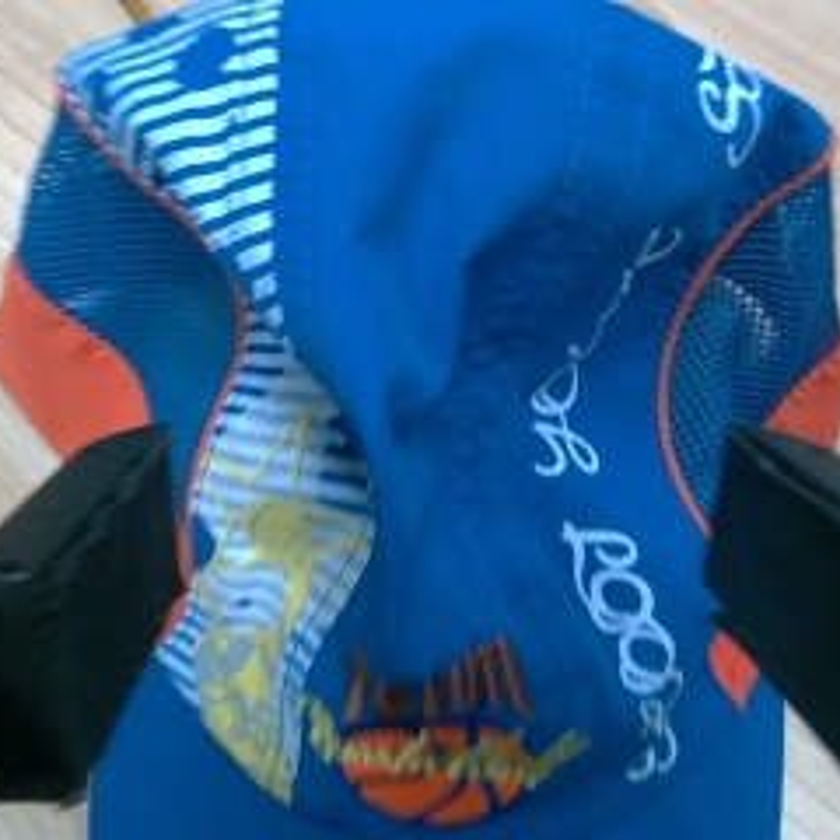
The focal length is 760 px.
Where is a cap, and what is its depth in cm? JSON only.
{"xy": [425, 253], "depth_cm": 9.9}
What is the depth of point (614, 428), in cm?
13.2
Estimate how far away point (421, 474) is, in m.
0.105
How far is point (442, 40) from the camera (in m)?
0.100
